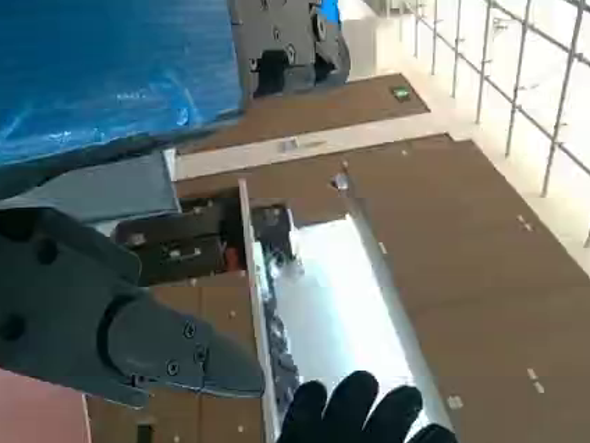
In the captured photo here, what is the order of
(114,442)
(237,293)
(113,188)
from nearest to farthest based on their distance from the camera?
(113,188), (114,442), (237,293)

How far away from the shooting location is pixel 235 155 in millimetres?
3842

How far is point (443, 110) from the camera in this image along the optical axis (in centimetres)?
417.1

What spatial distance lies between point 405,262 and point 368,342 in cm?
44.4

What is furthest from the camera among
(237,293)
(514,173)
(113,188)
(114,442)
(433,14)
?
(433,14)

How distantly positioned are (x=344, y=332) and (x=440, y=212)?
88.5cm

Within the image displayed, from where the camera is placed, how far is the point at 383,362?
2440 millimetres

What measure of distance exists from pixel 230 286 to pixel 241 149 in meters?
1.525

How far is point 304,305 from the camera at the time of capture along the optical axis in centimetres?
275.7

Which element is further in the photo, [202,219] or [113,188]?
[202,219]

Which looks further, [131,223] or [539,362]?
[131,223]

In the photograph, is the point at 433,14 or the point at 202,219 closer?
the point at 202,219

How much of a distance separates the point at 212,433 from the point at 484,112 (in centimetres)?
310.3

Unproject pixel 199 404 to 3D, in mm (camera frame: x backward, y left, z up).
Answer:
(-2118, 379, -728)

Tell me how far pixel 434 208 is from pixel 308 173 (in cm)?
91.0

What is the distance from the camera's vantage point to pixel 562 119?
3.369 metres

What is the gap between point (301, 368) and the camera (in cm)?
244.9

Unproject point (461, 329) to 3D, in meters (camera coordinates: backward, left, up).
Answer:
(-2.352, -0.704, -0.461)

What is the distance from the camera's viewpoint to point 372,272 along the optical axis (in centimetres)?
288.7

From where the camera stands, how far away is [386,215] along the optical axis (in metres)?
3.034

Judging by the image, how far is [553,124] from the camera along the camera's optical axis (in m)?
3.459

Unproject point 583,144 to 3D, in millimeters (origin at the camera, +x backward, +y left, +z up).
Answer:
(-3232, -1641, 437)

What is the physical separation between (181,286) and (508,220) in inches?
67.01
